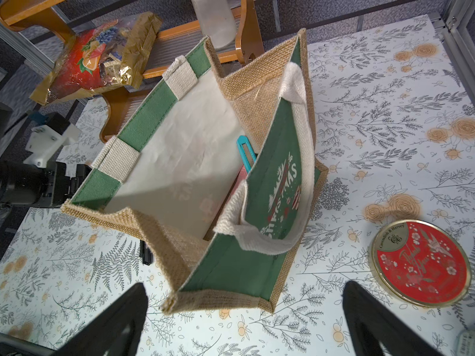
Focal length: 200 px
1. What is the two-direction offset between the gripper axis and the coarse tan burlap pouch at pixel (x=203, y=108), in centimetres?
Move the gripper 6.1 cm to the left and 4.4 cm up.
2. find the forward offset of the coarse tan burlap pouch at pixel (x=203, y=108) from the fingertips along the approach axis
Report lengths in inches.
9.7 in more.
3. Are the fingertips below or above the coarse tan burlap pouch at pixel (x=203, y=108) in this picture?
The fingertips appear below the coarse tan burlap pouch at pixel (x=203, y=108) in the picture.
